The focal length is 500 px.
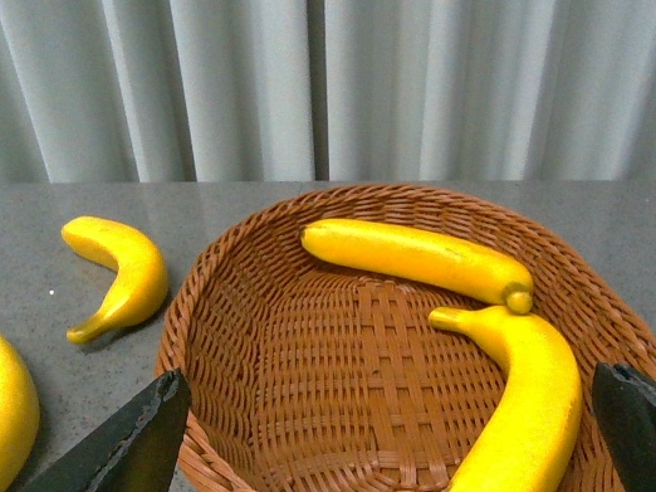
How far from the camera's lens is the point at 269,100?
618 mm

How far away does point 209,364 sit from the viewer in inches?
10.89

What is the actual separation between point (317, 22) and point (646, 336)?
47.7cm

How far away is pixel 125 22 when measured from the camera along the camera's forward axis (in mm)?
568

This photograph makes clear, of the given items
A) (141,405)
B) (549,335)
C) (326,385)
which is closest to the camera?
(141,405)

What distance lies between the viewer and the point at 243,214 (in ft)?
1.829

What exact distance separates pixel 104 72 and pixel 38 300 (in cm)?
33.9

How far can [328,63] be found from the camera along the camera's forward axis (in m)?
0.587

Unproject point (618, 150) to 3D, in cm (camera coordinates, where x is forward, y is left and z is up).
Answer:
(62.5, -36.6, 12.0)

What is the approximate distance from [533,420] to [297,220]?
241mm

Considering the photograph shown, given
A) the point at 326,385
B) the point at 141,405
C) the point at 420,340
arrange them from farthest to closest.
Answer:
1. the point at 420,340
2. the point at 326,385
3. the point at 141,405

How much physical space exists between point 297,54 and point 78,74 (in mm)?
272

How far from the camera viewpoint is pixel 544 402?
0.234 meters

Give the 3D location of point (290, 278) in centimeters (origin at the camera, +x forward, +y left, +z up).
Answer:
(39.9, 2.9, -2.6)

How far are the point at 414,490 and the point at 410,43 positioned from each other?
0.505 metres

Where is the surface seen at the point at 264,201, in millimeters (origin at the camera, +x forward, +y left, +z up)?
(589, 74, 51)

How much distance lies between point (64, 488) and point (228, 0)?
0.608 meters

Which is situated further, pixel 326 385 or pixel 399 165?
pixel 399 165

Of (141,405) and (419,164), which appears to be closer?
(141,405)

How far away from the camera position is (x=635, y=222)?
1.717 ft

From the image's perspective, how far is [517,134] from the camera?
0.629m

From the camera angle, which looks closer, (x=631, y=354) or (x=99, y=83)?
(x=631, y=354)

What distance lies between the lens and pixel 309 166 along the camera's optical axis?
0.647 metres
